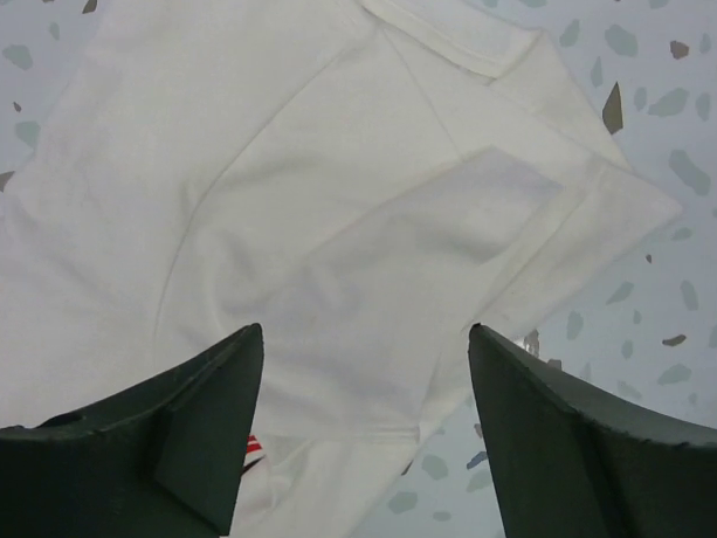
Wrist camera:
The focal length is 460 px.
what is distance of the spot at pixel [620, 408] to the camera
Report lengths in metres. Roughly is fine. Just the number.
0.08
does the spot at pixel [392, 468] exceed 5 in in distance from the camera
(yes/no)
yes
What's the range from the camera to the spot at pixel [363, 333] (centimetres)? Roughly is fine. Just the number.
27
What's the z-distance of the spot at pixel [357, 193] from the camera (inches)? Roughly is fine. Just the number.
10
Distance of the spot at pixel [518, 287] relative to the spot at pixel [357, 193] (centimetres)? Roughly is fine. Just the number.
11
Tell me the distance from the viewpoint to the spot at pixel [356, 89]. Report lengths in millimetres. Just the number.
247
